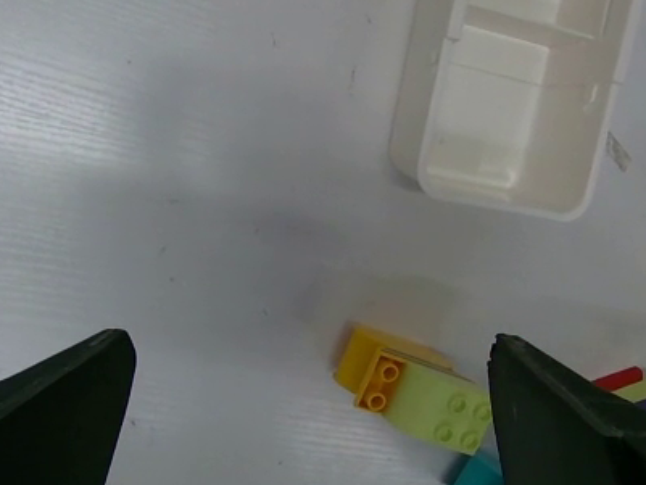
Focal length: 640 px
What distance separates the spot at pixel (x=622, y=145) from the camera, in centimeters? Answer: 39.5
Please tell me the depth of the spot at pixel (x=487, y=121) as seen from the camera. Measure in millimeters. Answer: 366
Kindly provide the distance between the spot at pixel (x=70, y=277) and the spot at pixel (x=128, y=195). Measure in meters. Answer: 0.052
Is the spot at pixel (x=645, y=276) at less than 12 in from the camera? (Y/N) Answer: N
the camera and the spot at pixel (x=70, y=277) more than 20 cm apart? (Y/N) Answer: Y
